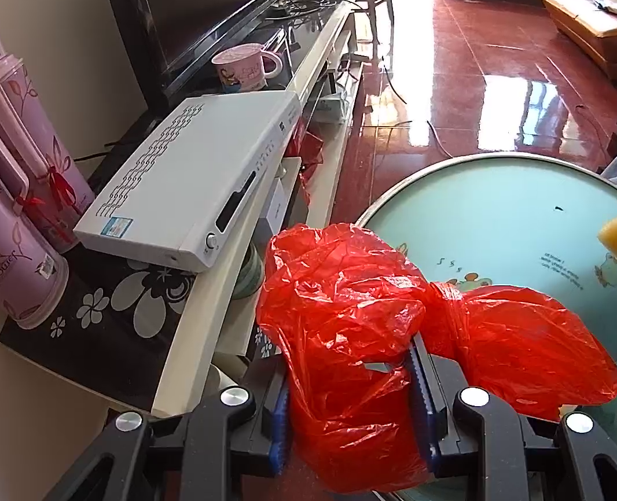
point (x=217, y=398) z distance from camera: 8 cm
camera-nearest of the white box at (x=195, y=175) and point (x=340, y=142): The white box at (x=195, y=175)
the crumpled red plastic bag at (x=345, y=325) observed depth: 9 cm
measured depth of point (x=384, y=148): 120 cm
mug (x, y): (x=245, y=65)
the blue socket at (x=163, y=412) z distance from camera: Not visible
